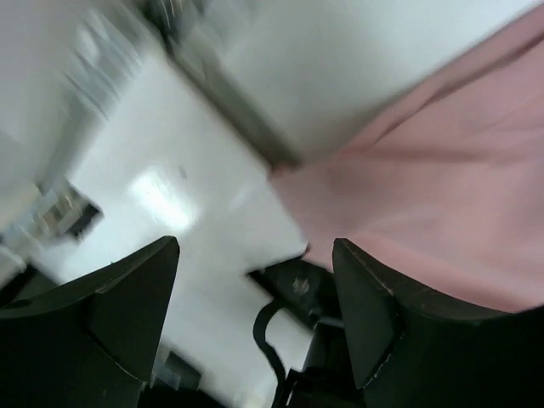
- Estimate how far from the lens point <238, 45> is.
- 7.8 inches
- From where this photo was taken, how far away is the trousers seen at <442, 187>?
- 8.1 inches
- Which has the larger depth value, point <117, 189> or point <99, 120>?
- Point <117, 189>
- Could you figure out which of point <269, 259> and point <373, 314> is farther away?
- Point <269, 259>
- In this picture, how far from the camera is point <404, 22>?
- 6.2 inches
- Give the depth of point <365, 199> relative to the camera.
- 9.2 inches
